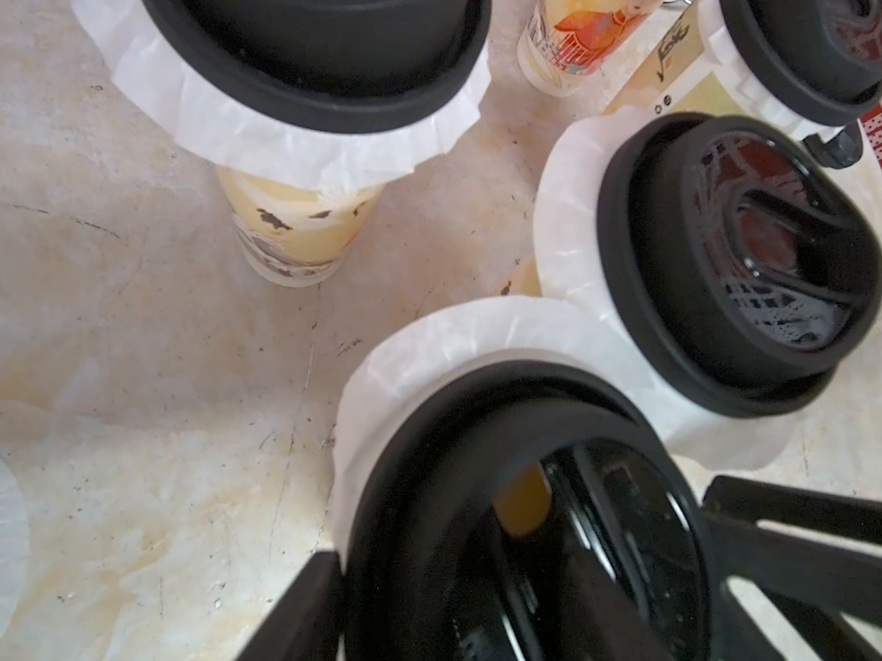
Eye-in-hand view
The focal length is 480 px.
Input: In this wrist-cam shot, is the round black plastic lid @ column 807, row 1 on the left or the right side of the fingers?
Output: Right.
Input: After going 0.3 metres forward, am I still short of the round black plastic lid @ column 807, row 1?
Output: No.
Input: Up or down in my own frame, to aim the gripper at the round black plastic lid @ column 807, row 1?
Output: Up.
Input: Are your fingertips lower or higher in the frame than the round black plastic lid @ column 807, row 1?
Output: Lower.
